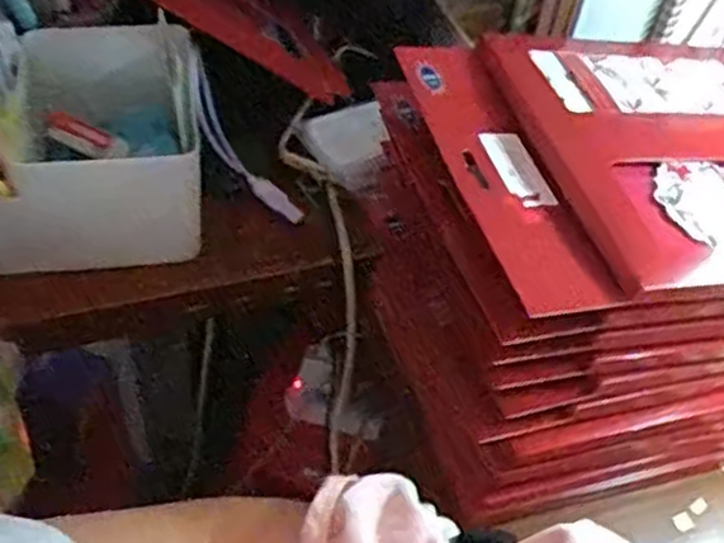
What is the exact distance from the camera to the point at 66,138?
64.7 centimetres

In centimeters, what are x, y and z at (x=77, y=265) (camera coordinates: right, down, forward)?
(-19.3, -0.4, 59.7)

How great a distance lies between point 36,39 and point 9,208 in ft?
0.44

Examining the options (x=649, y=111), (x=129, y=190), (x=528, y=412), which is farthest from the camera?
(x=129, y=190)

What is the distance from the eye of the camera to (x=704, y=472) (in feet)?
1.81

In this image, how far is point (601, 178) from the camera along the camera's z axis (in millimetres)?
441

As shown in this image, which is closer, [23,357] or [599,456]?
[599,456]

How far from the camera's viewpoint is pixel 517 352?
1.343 ft

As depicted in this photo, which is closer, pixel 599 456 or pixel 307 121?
pixel 599 456

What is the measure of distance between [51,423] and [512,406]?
0.93 m

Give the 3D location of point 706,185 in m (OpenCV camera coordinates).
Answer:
(0.177, -0.044, 0.452)

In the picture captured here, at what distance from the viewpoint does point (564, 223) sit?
0.44m

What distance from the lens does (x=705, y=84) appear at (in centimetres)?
53.5

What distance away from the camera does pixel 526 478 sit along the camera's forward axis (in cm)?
48.8

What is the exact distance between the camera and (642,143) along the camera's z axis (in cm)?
46.7

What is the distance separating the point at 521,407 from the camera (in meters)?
0.45

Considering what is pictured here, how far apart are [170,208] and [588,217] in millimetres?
281

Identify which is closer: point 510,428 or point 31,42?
point 510,428

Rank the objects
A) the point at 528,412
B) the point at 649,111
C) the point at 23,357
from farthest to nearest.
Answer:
the point at 23,357, the point at 649,111, the point at 528,412

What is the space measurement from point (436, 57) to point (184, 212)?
0.660 ft

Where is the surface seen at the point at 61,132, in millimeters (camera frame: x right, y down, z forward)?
(-219, -101, 643)

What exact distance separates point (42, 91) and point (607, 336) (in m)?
0.42

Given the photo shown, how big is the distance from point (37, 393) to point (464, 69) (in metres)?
0.97
